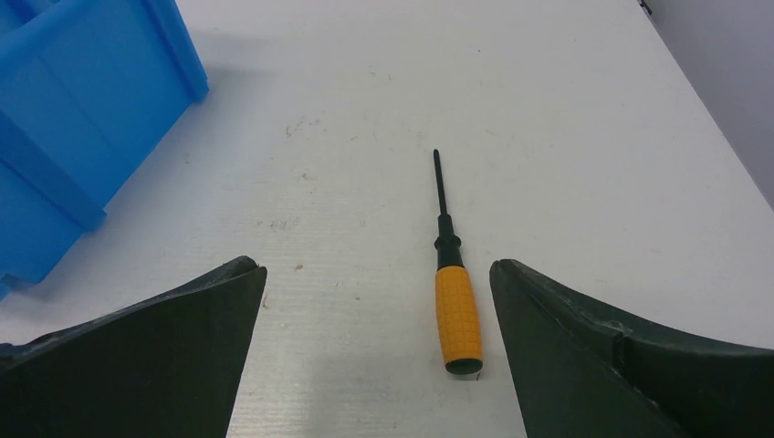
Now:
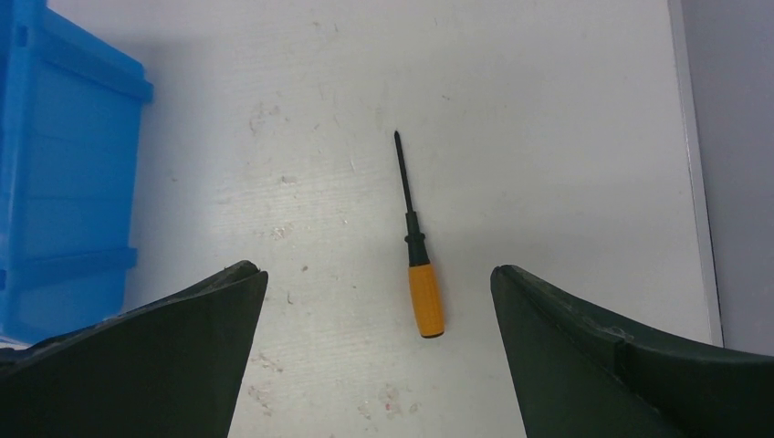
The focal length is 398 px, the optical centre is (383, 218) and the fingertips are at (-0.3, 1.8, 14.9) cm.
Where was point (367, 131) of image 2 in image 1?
[405, 148]
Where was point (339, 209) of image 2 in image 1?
[359, 211]
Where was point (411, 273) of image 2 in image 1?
[439, 279]
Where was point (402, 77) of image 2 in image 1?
[447, 113]
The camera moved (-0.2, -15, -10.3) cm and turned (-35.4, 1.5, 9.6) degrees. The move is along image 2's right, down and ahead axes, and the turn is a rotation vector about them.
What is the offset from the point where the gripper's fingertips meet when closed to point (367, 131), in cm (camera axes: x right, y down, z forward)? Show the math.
Same point in image 1: (405, 148)
Lens distortion: small
With the camera's turn undone = (405, 148) rotated by (35.4, -1.5, -9.6) degrees = (357, -187)
Parallax in y = -187 − 131 = -318 px
Pixels from centre = -187 − 218 = -405 px
Depth = (focal length × move down − pixels from centre × move ahead) ÷ parallax = (398 × (-15) − (-405) × (-10.3)) ÷ (-318) = (-5970 − 4171.5) ÷ (-318) = -10141.5 ÷ (-318) = 31.9 cm
Right of the camera = (x − centre x) × depth ÷ focal length = (367 − 383) × 31.9 ÷ 398 = -1.3 cm
Down from the camera = (y − centre y) × depth ÷ focal length = (131 − 218) × 31.9 ÷ 398 = -7.0 cm
Offset = (right, down, depth) − fingertips = (-1.3, -7.0, 31.9) − (-0.3, 1.8, 14.9) = (-1.0, -8.8, 17.0) cm
Would the fingertips close on that exact spot? no
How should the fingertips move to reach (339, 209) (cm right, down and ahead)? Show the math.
Same point in image 1: (359, 211)
Lens distortion: small
With the camera's turn undone = (359, 211) rotated by (35.4, -1.5, -9.6) degrees = (316, -67)
Parallax in y = -67 − 209 = -276 px
Pixels from centre = -67 − 218 = -285 px
Depth = (focal length × move down − pixels from centre × move ahead) ÷ parallax = (398 × (-15) − (-285) × (-10.3)) ÷ (-276) = (-5970 − 2935.5) ÷ (-276) = -8905.5 ÷ (-276) = 32.3 cm
Right of the camera = (x − centre x) × depth ÷ focal length = (339 − 383) × 32.3 ÷ 398 = -3.6 cm
Down from the camera = (y − centre y) × depth ÷ focal length = (209 − 218) × 32.3 ÷ 398 = -0.7 cm
Offset = (right, down, depth) − fingertips = (-3.6, -0.7, 32.3) − (-0.3, 1.8, 14.9) = (-3.3, -2.5, 17.4) cm
Would the fingertips close on that exact spot? no
